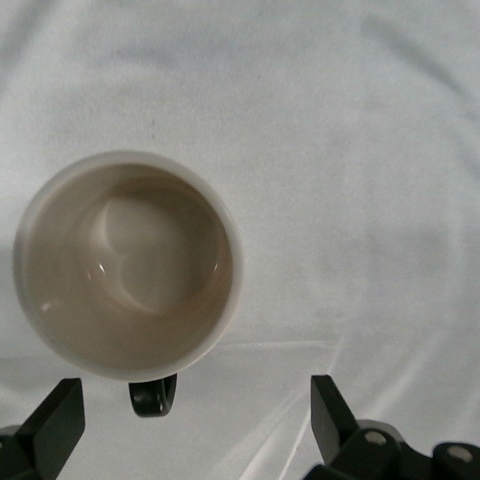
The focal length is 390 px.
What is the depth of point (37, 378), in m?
0.24
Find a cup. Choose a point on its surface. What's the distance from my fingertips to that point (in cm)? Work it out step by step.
Where the fingertips would meet: at (199, 382), depth ~ 16.4 cm
Cup: at (127, 255), depth ~ 22.6 cm
Ahead = object depth - fingertip depth = 22.6 - 16.4 = 6.2 cm
Right of the fingertips ~ -4.6 cm
Down from the fingertips ~ -5.2 cm
Total distance = sqrt(ahead**2 + right**2 + down**2) = sqrt(6.2**2 + (-4.6)**2 + (-5.2)**2) = 9.3 cm
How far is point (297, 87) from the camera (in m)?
0.23
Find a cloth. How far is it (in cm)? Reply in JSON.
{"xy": [363, 132], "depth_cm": 23.2}
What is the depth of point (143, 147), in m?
0.23
